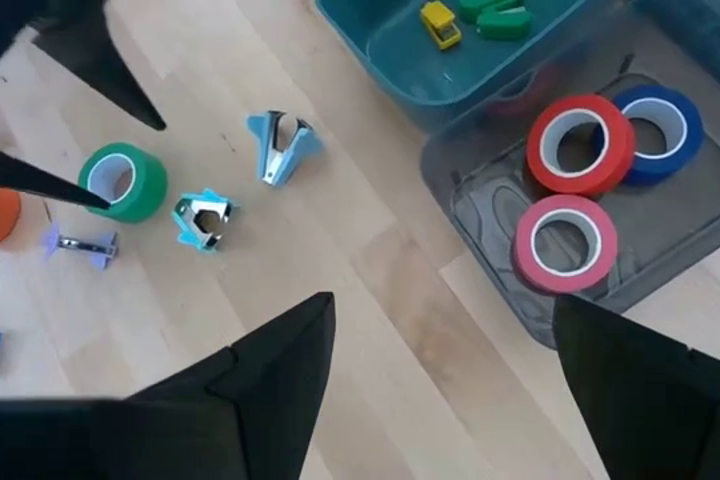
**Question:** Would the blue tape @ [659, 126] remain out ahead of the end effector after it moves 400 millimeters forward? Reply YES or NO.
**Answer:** NO

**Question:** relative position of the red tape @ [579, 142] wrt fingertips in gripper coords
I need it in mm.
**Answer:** right 108 millimeters, then up 12 millimeters, then forward 211 millimeters

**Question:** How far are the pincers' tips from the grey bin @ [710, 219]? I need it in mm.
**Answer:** 258 millimeters

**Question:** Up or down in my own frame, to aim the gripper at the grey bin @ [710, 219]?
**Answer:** down

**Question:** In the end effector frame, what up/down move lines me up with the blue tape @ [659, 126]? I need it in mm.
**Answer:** up 24 millimeters

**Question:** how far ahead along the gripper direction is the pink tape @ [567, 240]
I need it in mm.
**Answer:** 183 millimeters

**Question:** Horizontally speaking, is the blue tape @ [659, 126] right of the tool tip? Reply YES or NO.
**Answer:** YES

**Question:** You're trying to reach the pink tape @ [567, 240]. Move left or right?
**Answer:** right

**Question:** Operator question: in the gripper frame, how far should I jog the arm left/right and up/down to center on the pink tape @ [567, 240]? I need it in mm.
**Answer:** right 98 millimeters, then down 51 millimeters

